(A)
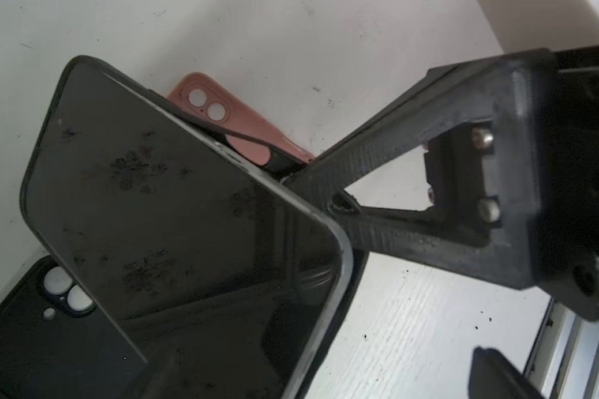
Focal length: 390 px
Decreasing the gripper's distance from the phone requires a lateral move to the left.
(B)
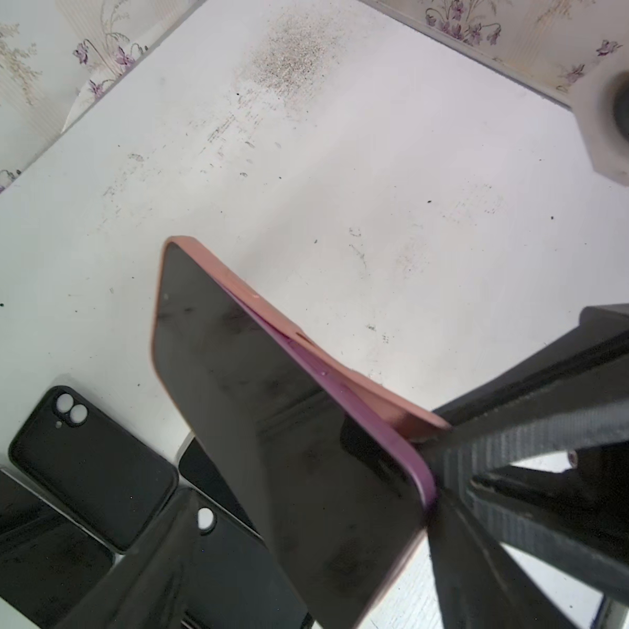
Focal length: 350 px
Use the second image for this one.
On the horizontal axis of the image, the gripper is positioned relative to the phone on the right.
